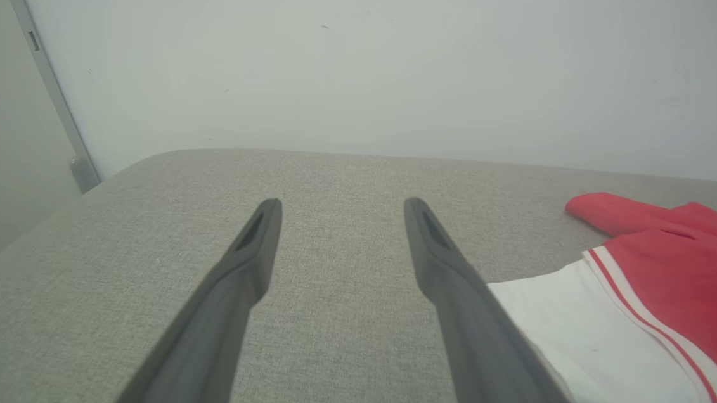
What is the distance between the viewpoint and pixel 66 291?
23.7 cm

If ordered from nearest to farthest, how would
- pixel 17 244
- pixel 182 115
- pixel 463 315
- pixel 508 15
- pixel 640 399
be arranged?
pixel 463 315
pixel 640 399
pixel 17 244
pixel 508 15
pixel 182 115

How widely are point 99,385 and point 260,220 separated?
0.188 meters

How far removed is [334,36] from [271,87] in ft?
0.528

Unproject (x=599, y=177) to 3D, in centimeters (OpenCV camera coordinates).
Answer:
(32.1, -3.2, 40.8)

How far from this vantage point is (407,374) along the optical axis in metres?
0.190

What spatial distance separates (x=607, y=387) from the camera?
183 millimetres

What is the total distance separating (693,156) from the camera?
0.590 m

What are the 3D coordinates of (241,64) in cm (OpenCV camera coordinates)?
(-22.8, -26.6, 58.0)

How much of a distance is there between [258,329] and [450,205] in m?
0.221

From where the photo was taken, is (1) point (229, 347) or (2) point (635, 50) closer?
(1) point (229, 347)

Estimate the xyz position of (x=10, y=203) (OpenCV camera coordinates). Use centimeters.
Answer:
(-69.9, 0.6, 57.1)

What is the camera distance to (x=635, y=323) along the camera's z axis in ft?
0.708

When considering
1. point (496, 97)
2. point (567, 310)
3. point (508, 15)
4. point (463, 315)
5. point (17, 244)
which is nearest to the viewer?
point (463, 315)

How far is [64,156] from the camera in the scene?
678mm

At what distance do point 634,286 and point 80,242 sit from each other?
0.480 meters

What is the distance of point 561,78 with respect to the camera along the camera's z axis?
540 millimetres

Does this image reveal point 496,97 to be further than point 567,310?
Yes

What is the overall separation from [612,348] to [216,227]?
1.076 feet

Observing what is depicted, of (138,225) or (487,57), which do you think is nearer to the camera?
(138,225)

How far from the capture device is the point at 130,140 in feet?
2.297

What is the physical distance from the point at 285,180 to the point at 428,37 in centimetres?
36.9

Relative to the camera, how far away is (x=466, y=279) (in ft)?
0.238
